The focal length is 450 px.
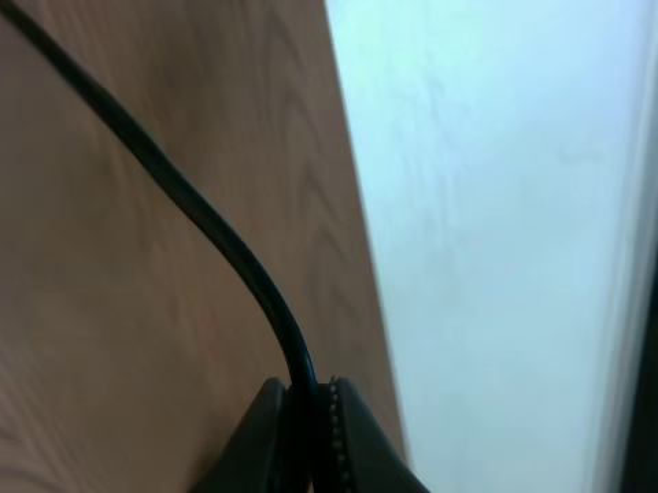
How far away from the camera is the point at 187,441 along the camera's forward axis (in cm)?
54.3

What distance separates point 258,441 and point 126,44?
437 millimetres

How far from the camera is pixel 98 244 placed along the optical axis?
0.417 metres

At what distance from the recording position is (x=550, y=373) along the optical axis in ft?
2.137

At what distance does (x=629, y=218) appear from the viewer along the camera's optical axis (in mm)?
486

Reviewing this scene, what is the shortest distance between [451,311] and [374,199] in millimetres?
215

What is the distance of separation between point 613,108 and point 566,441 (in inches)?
20.32

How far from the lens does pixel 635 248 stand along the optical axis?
503 mm

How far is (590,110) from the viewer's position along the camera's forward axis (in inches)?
17.84

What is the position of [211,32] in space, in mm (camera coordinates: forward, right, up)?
(464, -124, 227)

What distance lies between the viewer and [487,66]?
493mm

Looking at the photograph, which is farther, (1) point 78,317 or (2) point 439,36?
(2) point 439,36

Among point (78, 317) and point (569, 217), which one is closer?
point (78, 317)

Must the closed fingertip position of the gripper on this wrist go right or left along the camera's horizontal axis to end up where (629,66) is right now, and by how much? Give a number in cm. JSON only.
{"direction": "right", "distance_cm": 28.0}

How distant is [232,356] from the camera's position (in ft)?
1.877

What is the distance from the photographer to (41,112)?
36.2 cm

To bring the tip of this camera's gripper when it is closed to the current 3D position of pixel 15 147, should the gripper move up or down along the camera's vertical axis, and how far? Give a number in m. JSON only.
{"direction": "up", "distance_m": 0.115}

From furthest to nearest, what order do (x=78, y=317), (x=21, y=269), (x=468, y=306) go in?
1. (x=468, y=306)
2. (x=78, y=317)
3. (x=21, y=269)

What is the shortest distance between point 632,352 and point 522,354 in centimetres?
13.6

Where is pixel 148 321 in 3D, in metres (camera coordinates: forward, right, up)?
(0.473, -0.195, -0.081)

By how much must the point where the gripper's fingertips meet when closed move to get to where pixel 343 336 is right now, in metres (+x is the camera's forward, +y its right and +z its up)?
(0.651, 0.028, -0.116)

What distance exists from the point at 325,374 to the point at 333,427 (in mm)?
679

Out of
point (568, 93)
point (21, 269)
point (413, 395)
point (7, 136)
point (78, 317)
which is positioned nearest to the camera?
point (7, 136)

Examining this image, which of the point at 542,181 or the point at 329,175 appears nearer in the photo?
the point at 542,181

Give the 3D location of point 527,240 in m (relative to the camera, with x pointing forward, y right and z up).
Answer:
(0.568, 0.248, 0.008)

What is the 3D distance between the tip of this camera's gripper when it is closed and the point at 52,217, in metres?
0.380

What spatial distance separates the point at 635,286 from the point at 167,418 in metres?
0.569
